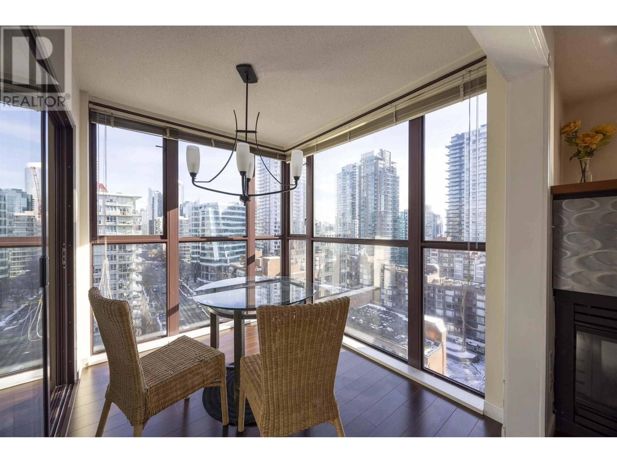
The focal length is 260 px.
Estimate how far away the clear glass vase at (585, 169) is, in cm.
156.2
